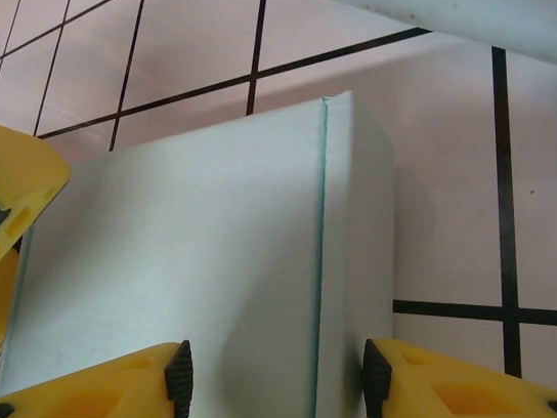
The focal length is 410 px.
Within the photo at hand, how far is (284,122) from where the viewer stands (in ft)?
0.375

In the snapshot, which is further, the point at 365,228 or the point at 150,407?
the point at 365,228

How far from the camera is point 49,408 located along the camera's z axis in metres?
0.062

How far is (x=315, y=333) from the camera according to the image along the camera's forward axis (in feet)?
0.305

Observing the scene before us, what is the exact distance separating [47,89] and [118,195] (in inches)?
8.44

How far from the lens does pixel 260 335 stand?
3.93 inches

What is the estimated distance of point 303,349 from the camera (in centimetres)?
9.3

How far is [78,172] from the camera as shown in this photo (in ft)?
0.531

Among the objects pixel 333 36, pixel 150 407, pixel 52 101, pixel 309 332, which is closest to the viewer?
pixel 150 407

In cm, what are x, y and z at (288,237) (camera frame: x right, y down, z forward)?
(0.2, 0.7, 10.3)

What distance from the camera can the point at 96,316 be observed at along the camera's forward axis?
5.23 inches

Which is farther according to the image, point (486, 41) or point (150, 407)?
point (486, 41)

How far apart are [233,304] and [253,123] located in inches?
2.07

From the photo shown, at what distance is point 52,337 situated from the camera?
142 millimetres

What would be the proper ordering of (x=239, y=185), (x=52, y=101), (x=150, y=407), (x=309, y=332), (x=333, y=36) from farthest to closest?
(x=52, y=101), (x=333, y=36), (x=239, y=185), (x=309, y=332), (x=150, y=407)

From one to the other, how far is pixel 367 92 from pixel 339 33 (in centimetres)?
3.4

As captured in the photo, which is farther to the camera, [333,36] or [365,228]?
[333,36]

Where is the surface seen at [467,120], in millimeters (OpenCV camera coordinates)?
(61, -29, 133)

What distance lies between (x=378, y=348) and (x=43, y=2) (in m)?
0.412

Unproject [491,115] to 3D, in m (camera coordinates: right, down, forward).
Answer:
(0.067, -0.030, 0.129)

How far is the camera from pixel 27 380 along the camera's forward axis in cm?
14.4

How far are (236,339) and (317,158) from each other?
51 mm

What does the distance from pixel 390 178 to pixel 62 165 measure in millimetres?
106
